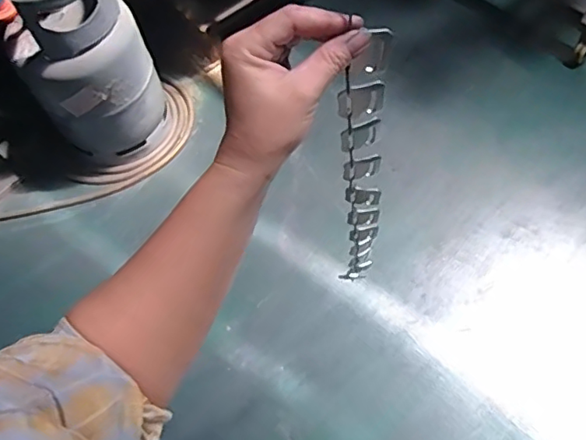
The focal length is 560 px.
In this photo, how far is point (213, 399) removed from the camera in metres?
1.280

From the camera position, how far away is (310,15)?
1.104 feet

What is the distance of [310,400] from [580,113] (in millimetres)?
1131

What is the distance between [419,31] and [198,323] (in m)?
1.562

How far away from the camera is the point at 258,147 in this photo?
35.2cm

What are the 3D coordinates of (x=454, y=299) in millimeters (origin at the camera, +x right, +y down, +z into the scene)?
(403, 195, 1384)

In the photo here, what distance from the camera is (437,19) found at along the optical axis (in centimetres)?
187.2

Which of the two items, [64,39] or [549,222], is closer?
[64,39]

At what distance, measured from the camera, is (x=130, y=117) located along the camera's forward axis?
150.1 cm

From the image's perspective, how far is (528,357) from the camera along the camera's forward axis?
1318mm

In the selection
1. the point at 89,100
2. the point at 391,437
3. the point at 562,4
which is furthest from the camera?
the point at 562,4

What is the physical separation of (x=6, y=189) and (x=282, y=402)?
3.143 ft

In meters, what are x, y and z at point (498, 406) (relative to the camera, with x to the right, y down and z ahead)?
(0.460, 0.414, 1.255)

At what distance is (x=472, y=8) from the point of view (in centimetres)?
181.4

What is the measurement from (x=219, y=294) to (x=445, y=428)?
990 millimetres

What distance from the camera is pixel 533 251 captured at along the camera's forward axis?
1.390 metres

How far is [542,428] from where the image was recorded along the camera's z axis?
4.012 feet

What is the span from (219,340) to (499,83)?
112.3 centimetres

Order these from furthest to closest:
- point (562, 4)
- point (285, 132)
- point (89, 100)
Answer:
point (562, 4), point (89, 100), point (285, 132)

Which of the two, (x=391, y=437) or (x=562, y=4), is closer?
(x=391, y=437)

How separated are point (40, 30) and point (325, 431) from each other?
1.089 m

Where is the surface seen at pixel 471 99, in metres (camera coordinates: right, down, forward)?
(0.553, -0.374, 1.687)

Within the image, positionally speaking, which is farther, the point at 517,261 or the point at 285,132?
the point at 517,261
